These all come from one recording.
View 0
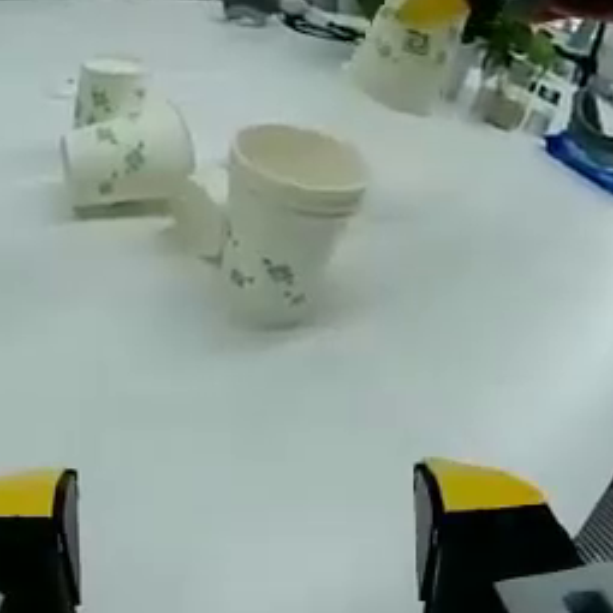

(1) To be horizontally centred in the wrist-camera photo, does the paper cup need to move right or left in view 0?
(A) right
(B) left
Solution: (A)
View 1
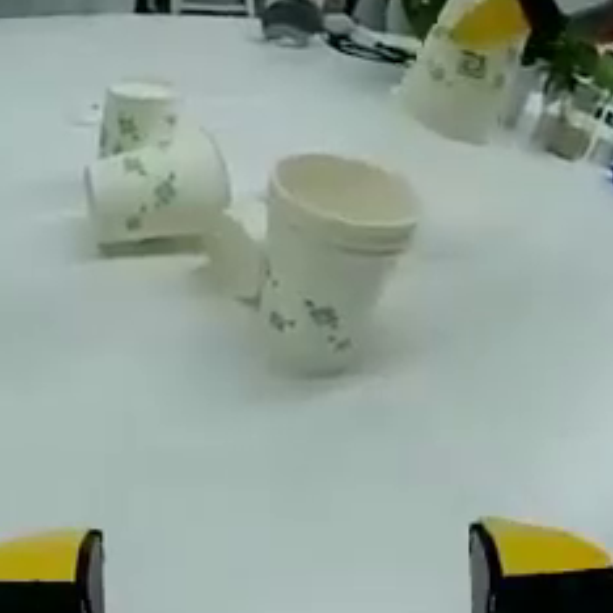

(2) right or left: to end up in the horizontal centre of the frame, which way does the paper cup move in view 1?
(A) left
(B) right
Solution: (B)
